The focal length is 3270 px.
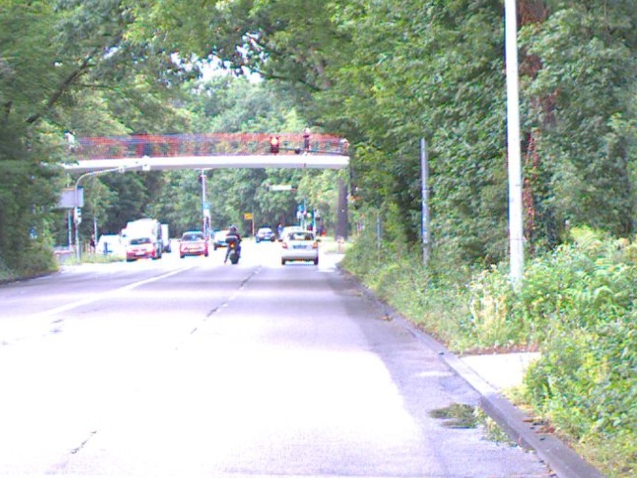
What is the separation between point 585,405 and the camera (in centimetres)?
2125

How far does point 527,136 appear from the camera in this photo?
151 ft

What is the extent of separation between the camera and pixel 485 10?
4701 centimetres

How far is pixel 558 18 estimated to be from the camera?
42.8 m

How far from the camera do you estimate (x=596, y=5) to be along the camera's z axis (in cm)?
3755

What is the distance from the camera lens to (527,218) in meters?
44.0

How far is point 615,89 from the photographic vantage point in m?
37.7

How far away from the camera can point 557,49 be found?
1689 inches

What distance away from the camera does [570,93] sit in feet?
140
